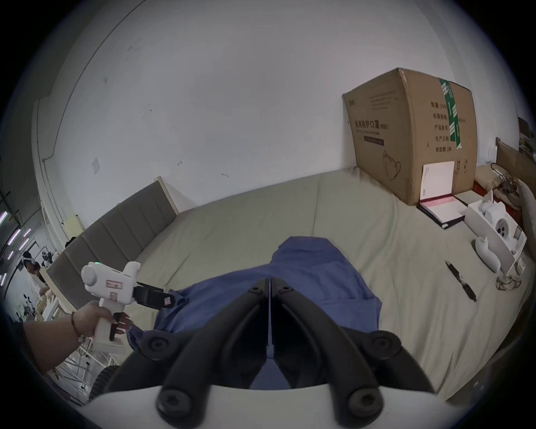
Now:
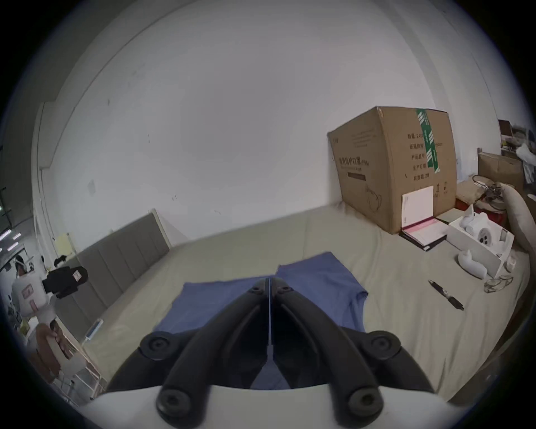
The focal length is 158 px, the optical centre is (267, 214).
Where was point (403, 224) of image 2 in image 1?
[421, 197]
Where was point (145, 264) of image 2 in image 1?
[152, 233]
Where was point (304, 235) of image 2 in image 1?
[316, 199]
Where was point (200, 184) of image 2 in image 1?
[206, 147]
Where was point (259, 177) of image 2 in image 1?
[269, 138]
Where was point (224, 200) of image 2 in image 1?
[232, 162]
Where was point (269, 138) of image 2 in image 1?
[279, 97]
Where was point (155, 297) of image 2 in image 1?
[160, 265]
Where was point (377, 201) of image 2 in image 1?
[395, 169]
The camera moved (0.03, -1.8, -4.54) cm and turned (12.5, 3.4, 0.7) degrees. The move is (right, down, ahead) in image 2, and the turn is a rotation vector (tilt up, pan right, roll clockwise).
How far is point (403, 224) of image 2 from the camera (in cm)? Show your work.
In image 1: (421, 197)
Lens distortion: too large to triangulate
Depth ≈ 49.6 cm
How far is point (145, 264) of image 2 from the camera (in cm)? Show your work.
In image 1: (152, 233)
Lens distortion: too large to triangulate
Depth ≈ 91.3 cm
